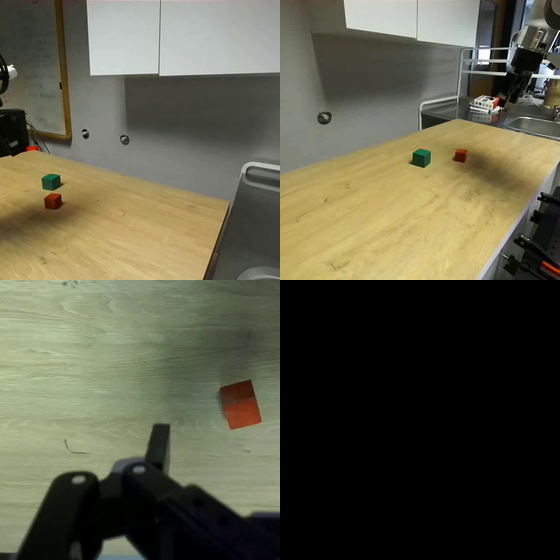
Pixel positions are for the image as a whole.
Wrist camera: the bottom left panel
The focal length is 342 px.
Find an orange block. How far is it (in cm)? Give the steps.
Pixel: (241, 405)
Edges: (234, 384), (244, 426)
Size in the image = √((244 - 234)² + (426 - 384)²) = 43 px
Real size ≈ 5.5 cm
Distance from the camera = focal length × real size / size in the image = 342 × 5.5 / 43 = 43.7 cm
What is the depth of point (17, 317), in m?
0.374
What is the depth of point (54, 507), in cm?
9.6
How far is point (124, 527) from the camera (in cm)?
11.8
